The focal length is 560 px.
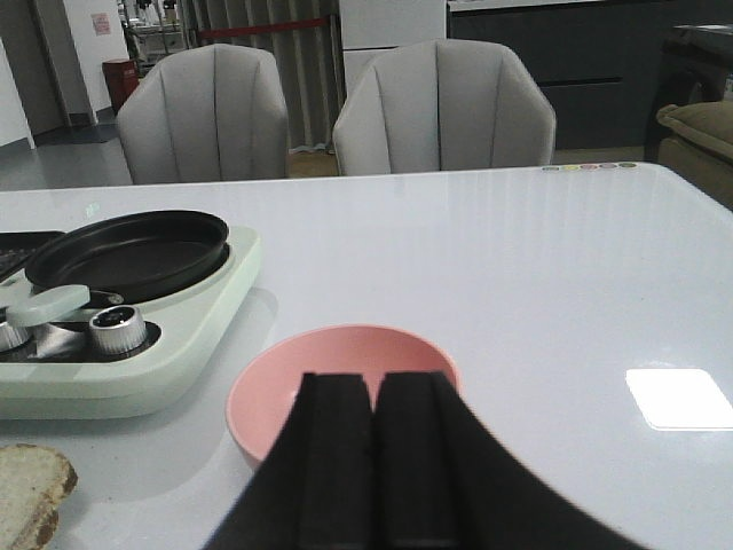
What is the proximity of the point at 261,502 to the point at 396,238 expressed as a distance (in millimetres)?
609

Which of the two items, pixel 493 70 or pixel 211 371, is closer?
pixel 211 371

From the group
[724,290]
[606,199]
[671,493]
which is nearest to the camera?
[671,493]

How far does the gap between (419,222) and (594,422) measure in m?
0.388

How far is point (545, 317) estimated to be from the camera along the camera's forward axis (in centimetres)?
49.8

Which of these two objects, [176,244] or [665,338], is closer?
[665,338]

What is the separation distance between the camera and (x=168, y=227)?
0.574 meters

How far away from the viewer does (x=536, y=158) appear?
1.246 meters

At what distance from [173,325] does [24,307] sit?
94 millimetres

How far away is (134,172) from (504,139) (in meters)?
1.035

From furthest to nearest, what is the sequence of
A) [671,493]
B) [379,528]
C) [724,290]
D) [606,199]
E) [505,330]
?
[606,199], [724,290], [505,330], [671,493], [379,528]

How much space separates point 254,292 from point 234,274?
9.8 cm

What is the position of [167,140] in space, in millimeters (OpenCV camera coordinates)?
(-574, -357, 1665)

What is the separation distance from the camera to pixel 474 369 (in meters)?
0.436

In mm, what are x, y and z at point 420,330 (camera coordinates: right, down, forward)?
(51, 60, 493)

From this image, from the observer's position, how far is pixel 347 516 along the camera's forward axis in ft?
0.250

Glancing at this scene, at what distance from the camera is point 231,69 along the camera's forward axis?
162.5cm

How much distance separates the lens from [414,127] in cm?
135.5

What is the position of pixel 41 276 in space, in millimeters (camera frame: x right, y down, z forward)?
(-271, 12, 479)

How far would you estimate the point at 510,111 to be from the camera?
1.281m

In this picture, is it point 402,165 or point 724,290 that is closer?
point 724,290

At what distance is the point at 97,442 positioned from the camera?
0.389 meters

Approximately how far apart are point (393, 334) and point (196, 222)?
0.908 feet
